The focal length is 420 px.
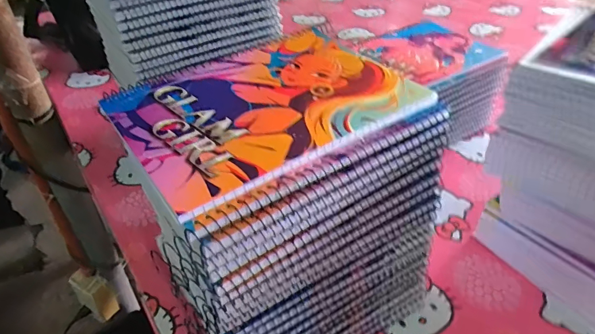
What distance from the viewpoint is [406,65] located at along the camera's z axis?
0.569 meters

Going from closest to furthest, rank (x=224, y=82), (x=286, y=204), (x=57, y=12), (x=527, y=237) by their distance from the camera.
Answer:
(x=286, y=204), (x=224, y=82), (x=527, y=237), (x=57, y=12)

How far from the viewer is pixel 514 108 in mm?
350

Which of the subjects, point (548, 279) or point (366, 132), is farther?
point (548, 279)

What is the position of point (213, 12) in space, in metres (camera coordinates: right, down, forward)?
(-0.099, -0.183, 0.501)

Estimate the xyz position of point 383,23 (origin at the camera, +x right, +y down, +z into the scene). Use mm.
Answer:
(201, -334, 980)

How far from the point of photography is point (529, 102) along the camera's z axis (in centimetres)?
34.1

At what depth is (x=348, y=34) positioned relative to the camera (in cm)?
92.8

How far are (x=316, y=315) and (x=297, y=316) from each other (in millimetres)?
20

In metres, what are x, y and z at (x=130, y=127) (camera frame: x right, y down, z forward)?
(-0.111, -0.026, 0.279)

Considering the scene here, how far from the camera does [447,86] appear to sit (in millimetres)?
542

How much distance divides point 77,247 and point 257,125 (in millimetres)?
771

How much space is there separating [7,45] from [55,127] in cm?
18.1

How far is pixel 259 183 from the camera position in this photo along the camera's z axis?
237 mm

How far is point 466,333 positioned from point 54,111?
0.698 m

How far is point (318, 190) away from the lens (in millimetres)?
253

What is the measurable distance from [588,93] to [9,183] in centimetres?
146.3

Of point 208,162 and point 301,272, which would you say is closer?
point 208,162

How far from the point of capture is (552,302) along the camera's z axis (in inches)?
16.56

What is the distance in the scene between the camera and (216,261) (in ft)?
0.758

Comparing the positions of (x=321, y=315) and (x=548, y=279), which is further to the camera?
(x=548, y=279)

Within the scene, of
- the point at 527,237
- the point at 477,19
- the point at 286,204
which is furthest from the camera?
the point at 477,19

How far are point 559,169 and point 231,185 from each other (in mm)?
292
